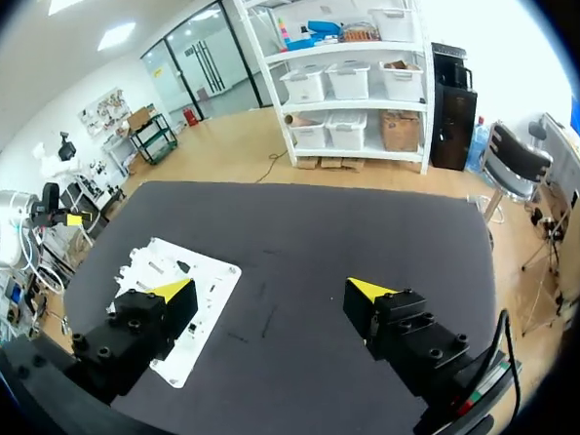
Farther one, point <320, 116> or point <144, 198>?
Point <320, 116>
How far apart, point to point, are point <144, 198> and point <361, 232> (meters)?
Roughly 0.743 m
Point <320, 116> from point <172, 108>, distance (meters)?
Roughly 3.562 m
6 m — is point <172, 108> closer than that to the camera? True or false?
True
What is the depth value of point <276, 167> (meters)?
Roughly 1.769 m
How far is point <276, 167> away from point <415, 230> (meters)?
Roughly 1.561 m
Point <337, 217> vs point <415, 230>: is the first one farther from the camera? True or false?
True
